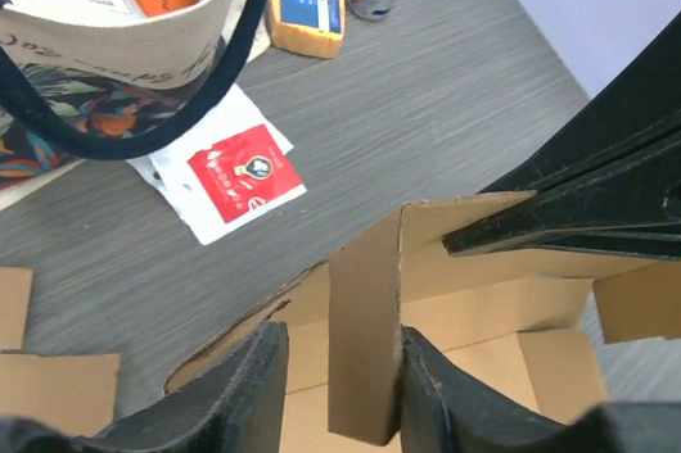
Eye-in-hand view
1. Along the gripper's pointing direction, how far is the fingertip plane from the red sachet located at 244,176? Roughly is fine.
That'd be 26cm.
2. Left or right: where is the red sachet located at 244,176 relative to the jaws?
The red sachet located at 244,176? left.
